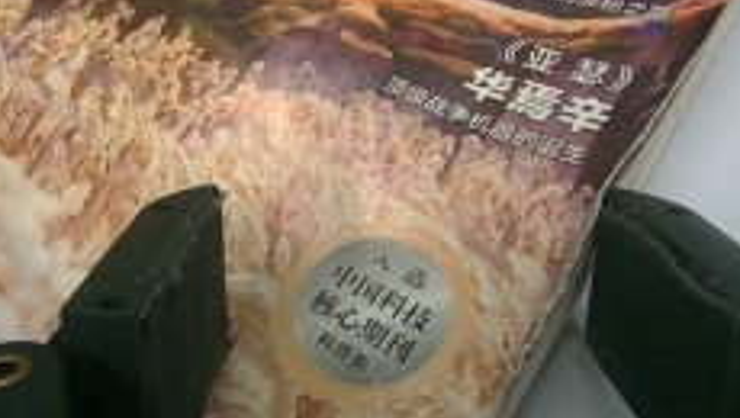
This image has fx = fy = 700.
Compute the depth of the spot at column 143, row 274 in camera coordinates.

2.8 inches.

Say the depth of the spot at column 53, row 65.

5.1 inches.

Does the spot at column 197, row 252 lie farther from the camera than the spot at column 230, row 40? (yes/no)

No.

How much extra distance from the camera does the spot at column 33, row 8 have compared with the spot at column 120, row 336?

2.9 inches.

